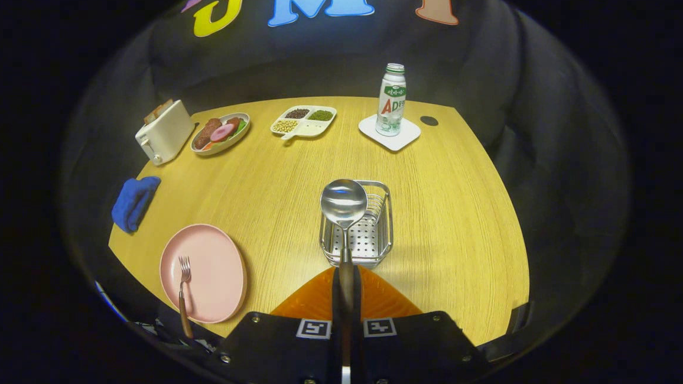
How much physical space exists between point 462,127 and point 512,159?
11.70 inches

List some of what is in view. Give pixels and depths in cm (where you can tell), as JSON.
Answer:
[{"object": "table", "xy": [449, 220], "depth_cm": 27.2}, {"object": "spoon", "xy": [344, 204], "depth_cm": 16.6}, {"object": "plate", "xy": [213, 273], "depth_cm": 22.4}, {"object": "fork", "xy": [184, 267]}, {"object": "wire cutlery holder", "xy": [373, 232]}, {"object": "cloth", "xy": [135, 201]}]

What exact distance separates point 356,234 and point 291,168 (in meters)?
0.20

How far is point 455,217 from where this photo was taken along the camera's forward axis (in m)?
0.28

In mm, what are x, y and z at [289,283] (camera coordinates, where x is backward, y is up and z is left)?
(-227, -140, 70)

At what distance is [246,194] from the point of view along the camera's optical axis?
33.0 centimetres

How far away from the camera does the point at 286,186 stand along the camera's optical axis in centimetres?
33.9

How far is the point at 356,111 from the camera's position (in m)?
0.51

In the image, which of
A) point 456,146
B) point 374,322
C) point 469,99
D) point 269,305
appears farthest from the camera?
point 469,99

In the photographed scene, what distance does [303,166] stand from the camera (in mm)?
370

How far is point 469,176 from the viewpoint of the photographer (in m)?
0.33

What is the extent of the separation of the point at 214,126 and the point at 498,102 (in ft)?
3.23

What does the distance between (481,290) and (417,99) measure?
656mm

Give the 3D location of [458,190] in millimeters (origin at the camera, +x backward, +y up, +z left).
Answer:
(-311, 3, -215)

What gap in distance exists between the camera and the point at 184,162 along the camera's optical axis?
407 millimetres

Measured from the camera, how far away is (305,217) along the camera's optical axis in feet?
0.97

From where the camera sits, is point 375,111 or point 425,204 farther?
point 375,111

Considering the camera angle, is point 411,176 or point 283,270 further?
point 411,176
